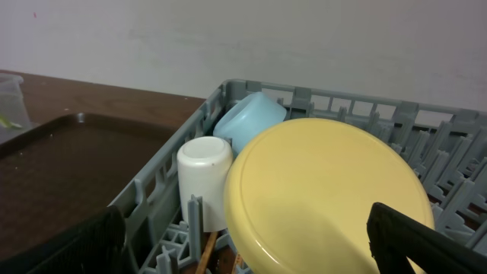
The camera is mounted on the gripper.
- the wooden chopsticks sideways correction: 4 cm to the left
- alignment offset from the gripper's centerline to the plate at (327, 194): 7 cm to the right, then 6 cm down
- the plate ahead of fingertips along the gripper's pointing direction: 10 cm
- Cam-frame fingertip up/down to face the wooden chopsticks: Down
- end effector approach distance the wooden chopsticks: 10 cm
